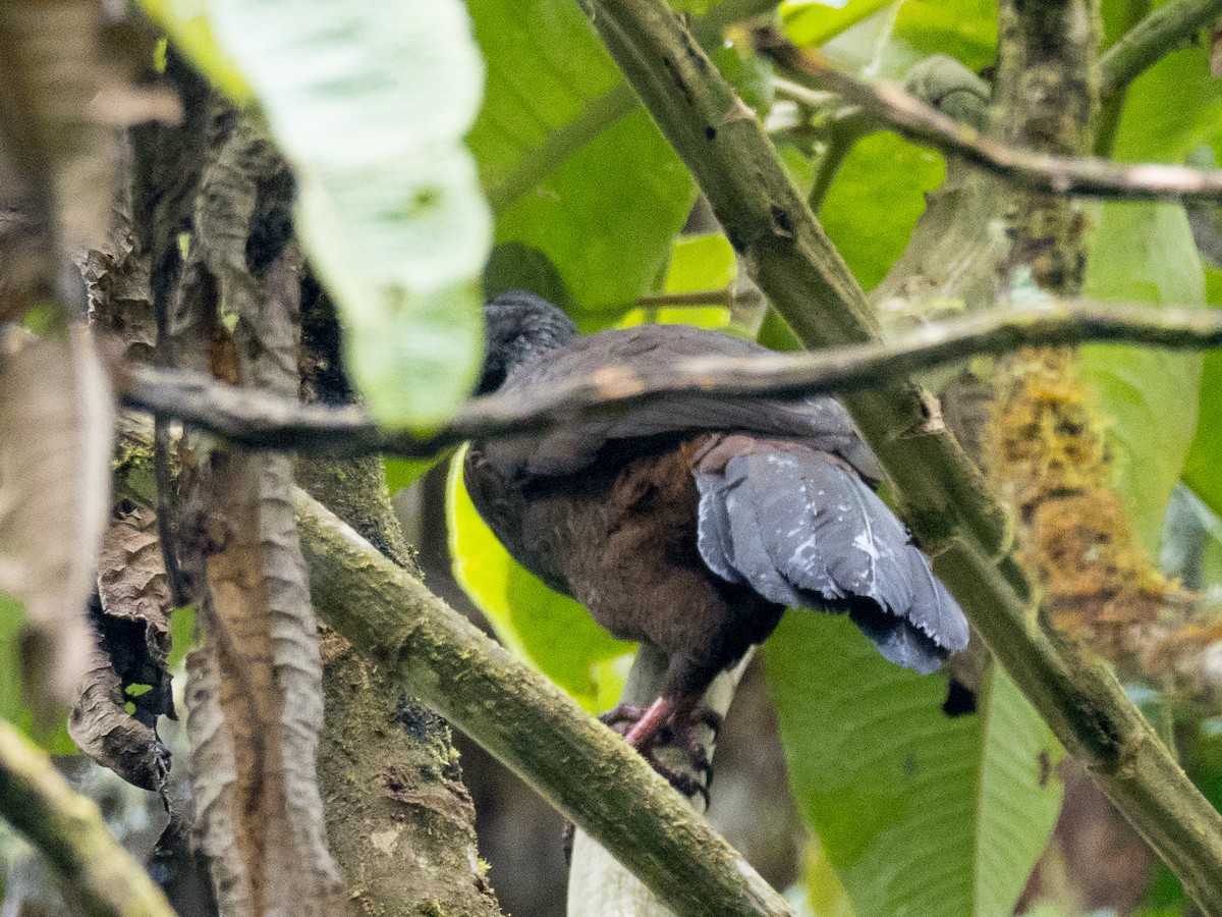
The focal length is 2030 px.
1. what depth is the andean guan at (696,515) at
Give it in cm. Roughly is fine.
133
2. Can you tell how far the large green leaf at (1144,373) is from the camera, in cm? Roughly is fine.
120
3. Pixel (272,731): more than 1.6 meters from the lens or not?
No
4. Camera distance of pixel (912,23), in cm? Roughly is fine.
131
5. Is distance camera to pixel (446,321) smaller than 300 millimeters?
No
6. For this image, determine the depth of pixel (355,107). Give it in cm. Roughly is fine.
63
